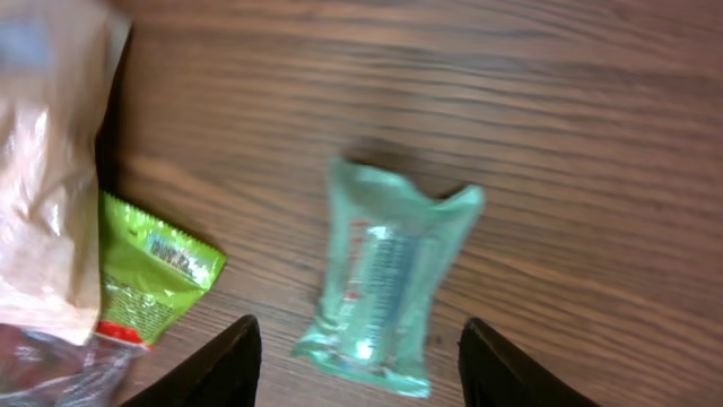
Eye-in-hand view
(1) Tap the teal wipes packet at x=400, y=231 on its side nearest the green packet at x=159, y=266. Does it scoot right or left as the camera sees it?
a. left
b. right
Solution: b.
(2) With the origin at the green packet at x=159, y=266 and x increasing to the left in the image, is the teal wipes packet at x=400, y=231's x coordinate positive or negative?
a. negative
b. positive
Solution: a.
